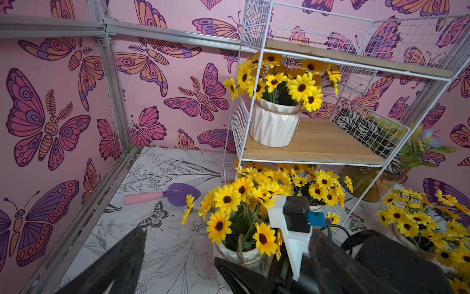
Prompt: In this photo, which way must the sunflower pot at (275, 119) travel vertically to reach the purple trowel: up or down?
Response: down

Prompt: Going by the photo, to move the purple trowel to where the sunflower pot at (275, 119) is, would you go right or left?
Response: right

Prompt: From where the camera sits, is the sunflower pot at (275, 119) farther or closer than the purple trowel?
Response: closer

